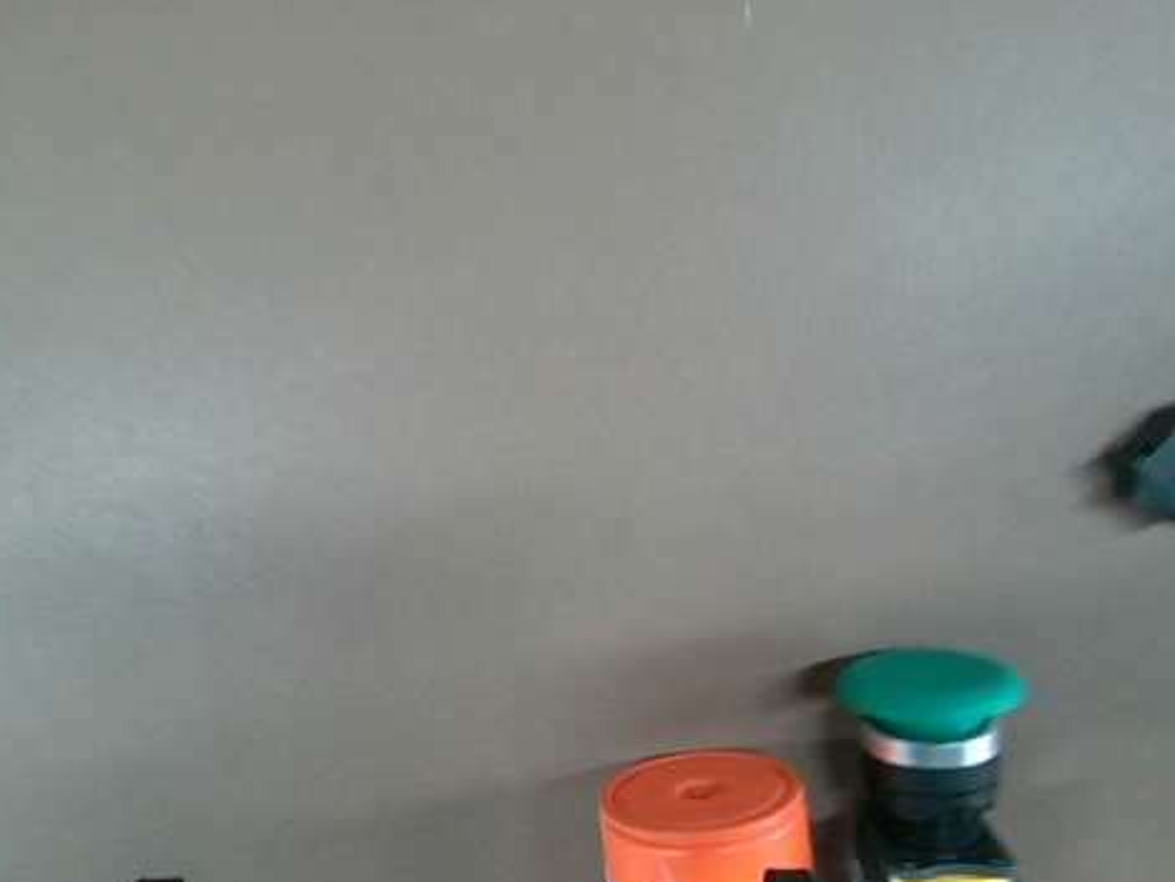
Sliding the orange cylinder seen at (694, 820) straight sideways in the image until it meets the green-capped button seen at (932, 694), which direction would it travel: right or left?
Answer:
right
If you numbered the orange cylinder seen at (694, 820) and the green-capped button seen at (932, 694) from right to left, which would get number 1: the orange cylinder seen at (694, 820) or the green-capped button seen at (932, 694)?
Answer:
the green-capped button
